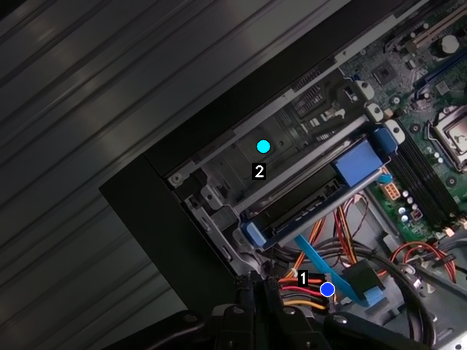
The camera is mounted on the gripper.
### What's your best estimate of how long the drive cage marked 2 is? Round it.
Roughly 0.14 metres at its longest.

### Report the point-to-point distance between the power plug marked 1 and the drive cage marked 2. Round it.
About 0.20 metres apart.

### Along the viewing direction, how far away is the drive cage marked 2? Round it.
0.35 metres, roughly.

